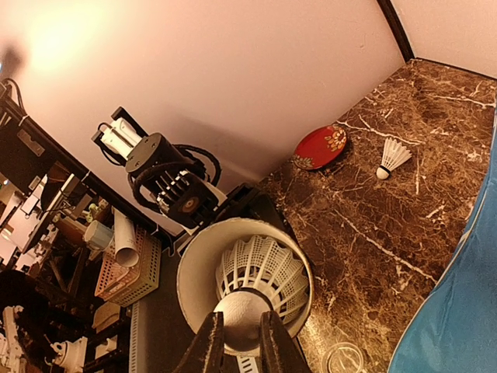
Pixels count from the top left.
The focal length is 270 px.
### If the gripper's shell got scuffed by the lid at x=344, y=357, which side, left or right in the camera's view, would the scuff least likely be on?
Left.

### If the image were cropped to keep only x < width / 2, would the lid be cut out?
Yes.

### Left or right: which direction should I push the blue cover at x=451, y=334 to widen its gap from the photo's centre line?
Right.

